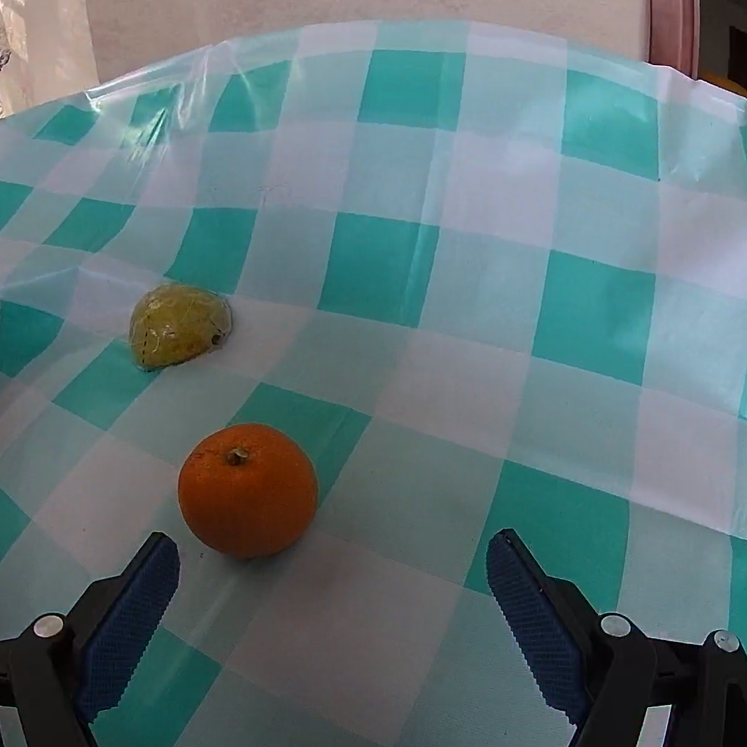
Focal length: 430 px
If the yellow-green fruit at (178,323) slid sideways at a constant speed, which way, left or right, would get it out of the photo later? Right.
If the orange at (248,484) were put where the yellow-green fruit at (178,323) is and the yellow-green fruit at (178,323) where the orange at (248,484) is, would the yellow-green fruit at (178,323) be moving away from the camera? No.
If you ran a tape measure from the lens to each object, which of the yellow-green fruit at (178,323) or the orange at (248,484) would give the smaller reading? The orange.
